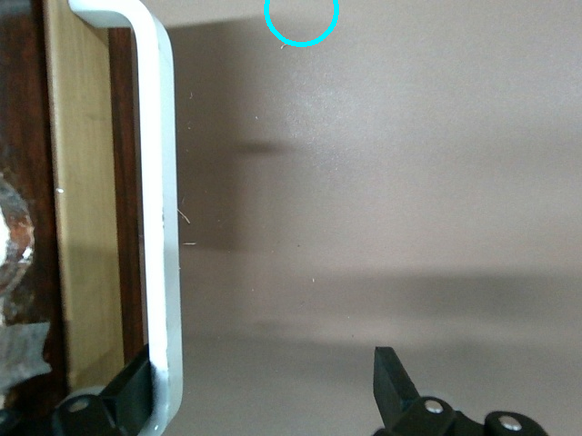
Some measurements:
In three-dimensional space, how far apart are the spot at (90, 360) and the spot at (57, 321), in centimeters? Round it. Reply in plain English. The spot at (90, 360) and the spot at (57, 321) are 2 centimetres apart.
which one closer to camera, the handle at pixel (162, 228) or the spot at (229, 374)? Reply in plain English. Out of the handle at pixel (162, 228) and the spot at (229, 374), closest to the camera is the handle at pixel (162, 228).
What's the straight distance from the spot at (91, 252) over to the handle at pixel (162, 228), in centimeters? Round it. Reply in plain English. Straight-line distance, the spot at (91, 252) to the handle at pixel (162, 228): 4 centimetres.
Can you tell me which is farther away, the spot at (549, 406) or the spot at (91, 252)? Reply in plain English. When the spot at (549, 406) and the spot at (91, 252) are compared by camera distance, the farther is the spot at (549, 406).
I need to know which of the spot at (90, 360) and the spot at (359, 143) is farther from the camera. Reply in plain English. Of the spot at (90, 360) and the spot at (359, 143), the camera is farther from the spot at (359, 143).
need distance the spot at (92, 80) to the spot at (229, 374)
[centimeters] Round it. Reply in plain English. The straight-line distance between the spot at (92, 80) and the spot at (229, 374) is 23 centimetres.
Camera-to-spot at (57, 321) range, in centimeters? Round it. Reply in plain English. The photo places the spot at (57, 321) at a depth of 13 centimetres.
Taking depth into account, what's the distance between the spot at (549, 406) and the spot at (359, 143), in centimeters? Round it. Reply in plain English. The distance separating the spot at (549, 406) and the spot at (359, 143) is roughly 22 centimetres.
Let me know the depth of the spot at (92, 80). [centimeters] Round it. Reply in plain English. In this image, the depth of the spot at (92, 80) is roughly 15 centimetres.
